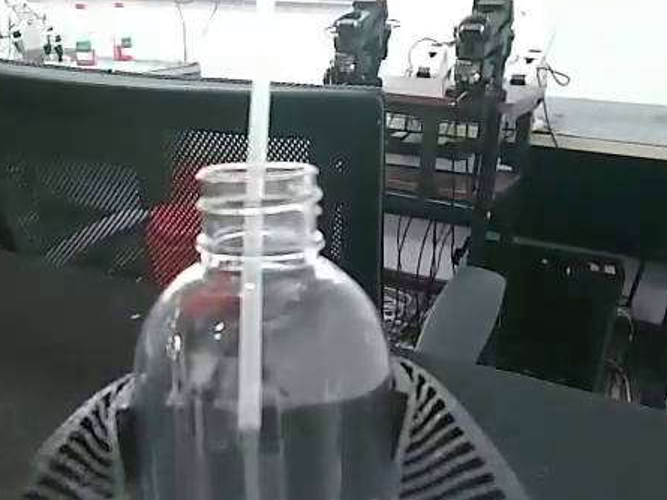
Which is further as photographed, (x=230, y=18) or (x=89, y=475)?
(x=230, y=18)

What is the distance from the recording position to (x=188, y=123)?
0.57m

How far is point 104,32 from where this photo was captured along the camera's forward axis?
2442mm

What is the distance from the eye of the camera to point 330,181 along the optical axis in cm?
56.7

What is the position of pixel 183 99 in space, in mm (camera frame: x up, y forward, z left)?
(125, 559, 124)

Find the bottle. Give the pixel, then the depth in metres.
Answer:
[260, 422], 0.105 metres

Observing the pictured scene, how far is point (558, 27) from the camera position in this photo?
185.4cm

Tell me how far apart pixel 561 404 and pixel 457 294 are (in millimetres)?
392

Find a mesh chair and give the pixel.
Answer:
(95, 159)

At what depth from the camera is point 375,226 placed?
1.931 feet

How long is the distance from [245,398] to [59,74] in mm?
565

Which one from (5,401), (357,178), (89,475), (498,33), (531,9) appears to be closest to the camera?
(89,475)

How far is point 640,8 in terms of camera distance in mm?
1756

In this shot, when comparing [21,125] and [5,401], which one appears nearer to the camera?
[5,401]

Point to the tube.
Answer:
(257, 210)

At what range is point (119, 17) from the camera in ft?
7.87

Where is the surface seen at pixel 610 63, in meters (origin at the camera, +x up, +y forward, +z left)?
(0.484, 1.827, -0.718)

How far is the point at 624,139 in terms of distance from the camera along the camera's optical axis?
142.5 cm

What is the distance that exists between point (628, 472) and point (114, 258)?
1.623ft

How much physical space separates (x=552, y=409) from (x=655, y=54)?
160.6cm
